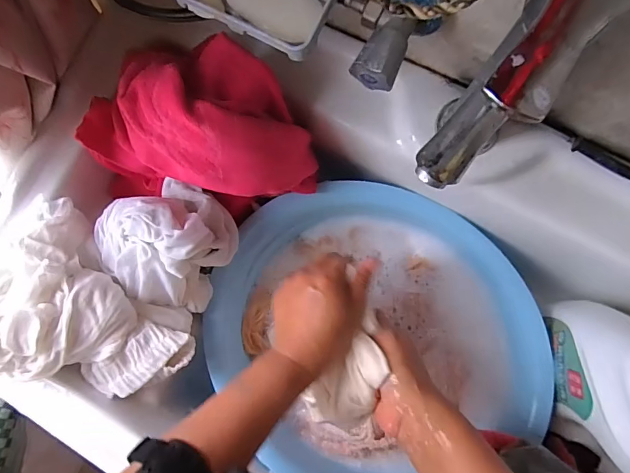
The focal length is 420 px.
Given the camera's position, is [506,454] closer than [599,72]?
No

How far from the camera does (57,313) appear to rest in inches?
15.12

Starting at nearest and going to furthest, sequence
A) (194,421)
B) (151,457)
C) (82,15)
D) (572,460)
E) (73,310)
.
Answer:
(151,457), (194,421), (73,310), (82,15), (572,460)

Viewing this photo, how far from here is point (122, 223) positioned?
0.403 meters

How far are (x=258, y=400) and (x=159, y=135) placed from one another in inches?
9.68

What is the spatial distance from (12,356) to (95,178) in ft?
0.726

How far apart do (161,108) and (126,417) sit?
1.075 feet

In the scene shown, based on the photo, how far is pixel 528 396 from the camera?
18.97 inches

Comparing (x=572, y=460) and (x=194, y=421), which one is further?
(x=572, y=460)

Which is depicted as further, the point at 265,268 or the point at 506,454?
the point at 265,268

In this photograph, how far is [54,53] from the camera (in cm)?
40.6

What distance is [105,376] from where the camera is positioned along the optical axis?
1.370 ft

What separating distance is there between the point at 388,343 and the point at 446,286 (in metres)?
0.182

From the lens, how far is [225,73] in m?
0.372

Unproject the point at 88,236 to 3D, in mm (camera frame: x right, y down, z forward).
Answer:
(-244, 0, 432)

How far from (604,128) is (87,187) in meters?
0.537

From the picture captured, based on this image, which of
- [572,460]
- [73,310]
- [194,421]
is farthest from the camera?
[572,460]

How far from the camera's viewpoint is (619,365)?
1.233 feet

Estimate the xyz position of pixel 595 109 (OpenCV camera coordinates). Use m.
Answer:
(0.229, -0.105, 0.362)

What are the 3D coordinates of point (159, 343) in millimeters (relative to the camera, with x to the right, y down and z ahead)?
(-160, 109, 416)

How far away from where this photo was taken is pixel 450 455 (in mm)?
339

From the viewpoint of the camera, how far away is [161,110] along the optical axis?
0.355 meters

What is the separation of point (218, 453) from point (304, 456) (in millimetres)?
225
